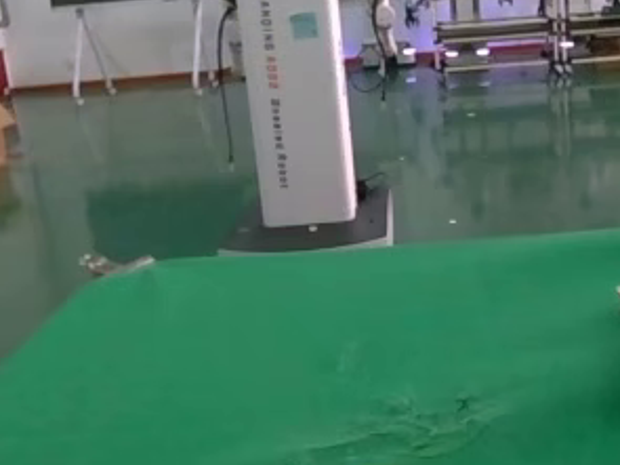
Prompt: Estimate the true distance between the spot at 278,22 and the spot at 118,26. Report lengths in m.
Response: Approx. 4.59m.

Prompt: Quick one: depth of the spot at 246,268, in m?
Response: Approx. 0.89m.

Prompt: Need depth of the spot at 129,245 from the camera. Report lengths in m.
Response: Approx. 3.68m.

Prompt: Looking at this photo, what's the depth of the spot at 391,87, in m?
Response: Approx. 5.60m.

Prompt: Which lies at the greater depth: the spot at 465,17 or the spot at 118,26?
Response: The spot at 118,26.

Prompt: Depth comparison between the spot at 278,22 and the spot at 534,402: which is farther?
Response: The spot at 278,22.

